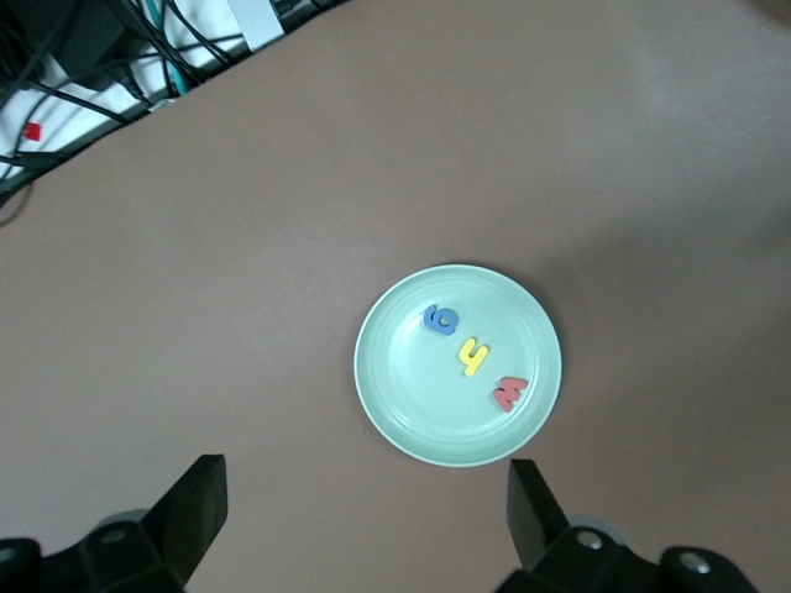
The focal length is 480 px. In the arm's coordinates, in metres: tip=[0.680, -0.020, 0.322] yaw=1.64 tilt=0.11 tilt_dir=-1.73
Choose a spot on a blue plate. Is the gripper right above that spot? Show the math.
Blue plate: at (454, 407)
Going straight down, the gripper lands at: (425, 343)
Offset right in the picture ≈ 0.028 m
Offset up in the picture ≈ -0.065 m
Picture right, in the arm's axes = (cos(yaw), sin(yaw)) = (cos(1.64), sin(1.64)) = (-0.069, 0.998)
Picture up, in the arm's axes = (-sin(yaw), cos(yaw)) = (-0.998, -0.069)
Move = offset right × picture right + offset up × picture up = 0.028 × (-0.069, 0.998) + (-0.065) × (-0.998, -0.069) = (0.063, 0.032) m
Goal = tip + move = (0.680, -0.020) + (0.063, 0.032) = (0.743, 0.012) m
Distance to move = √(0.063² + 0.032²) = 0.071 m
Lined up (within 0.02 m)? 0.071 ≥ 0.02, so no
